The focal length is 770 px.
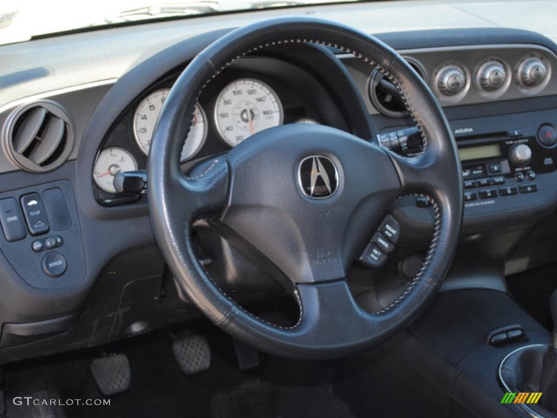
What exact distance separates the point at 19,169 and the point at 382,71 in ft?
2.64

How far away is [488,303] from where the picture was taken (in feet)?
7.66

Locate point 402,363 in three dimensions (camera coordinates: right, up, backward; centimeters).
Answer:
(37, -47, -232)

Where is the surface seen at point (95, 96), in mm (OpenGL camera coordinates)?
(-412, 254, -1729)

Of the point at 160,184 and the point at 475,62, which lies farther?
the point at 475,62

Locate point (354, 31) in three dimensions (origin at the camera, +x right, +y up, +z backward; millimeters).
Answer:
(154, 357, -1550)

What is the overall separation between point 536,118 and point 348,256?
96cm

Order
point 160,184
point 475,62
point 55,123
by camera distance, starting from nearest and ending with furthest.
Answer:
point 160,184
point 55,123
point 475,62

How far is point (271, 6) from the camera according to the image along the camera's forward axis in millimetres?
2328

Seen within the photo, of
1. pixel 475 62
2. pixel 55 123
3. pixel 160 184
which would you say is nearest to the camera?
pixel 160 184

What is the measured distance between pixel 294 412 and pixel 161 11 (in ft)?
4.47

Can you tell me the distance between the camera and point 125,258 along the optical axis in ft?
6.01

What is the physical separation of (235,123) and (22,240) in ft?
1.87

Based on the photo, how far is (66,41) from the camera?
2004 mm

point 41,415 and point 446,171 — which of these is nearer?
point 446,171

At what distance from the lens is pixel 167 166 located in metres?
1.42

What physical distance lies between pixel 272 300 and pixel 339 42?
1038 millimetres

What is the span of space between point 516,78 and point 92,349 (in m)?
1.62

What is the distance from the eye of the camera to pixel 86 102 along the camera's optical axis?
172cm

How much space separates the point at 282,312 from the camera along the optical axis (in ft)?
8.55

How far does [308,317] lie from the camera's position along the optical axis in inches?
56.9

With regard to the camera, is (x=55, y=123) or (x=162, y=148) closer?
(x=162, y=148)

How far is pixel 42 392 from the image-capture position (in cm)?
248
